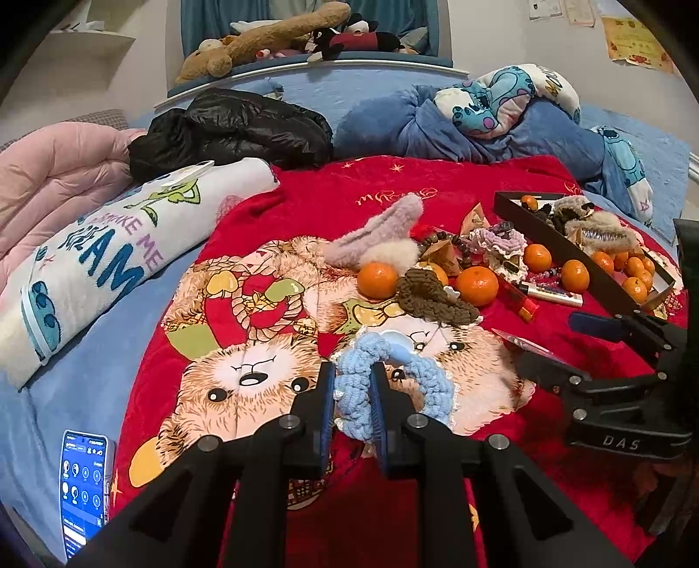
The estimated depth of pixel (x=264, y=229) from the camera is 37 cm.
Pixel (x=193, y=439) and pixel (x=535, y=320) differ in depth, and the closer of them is pixel (x=193, y=439).
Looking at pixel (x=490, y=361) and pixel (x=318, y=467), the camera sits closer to pixel (x=318, y=467).
